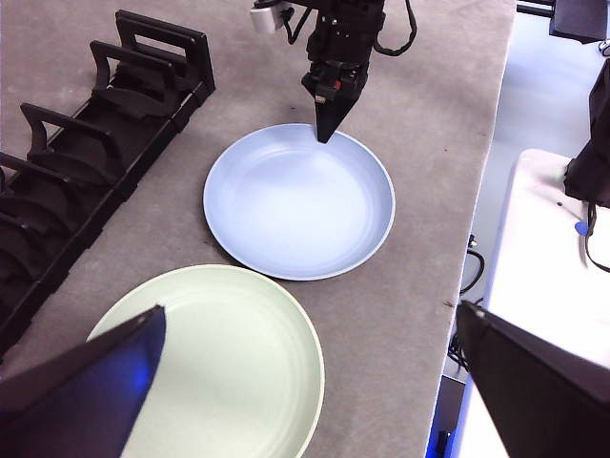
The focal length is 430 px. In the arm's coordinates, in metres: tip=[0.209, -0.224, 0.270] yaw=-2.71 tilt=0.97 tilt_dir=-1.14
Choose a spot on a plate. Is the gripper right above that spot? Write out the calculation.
Plate: pixel (299, 207)
Spot straight below the gripper: (312, 453)
Offset right in the image ≈ -0.013 m
Offset up in the image ≈ 0.237 m
Image right, in the arm's axes = (cos(yaw), sin(yaw)) = (cos(-2.71), sin(-2.71)) = (-0.908, -0.418)
Image up, in the arm's axes = (-sin(yaw), cos(yaw)) = (0.418, -0.908)
Move = offset right × image right + offset up × image up = -0.013 × (-0.908, -0.418) + 0.237 × (0.418, -0.908) = (0.111, -0.210) m
New position = tip + move = (0.209, -0.224) + (0.111, -0.210) = (0.320, -0.434) m
Length of the move = √(0.111² + (-0.210)²) = 0.238 m
Lined up (within 0.02 m)? 0.238 ≥ 0.02, so no
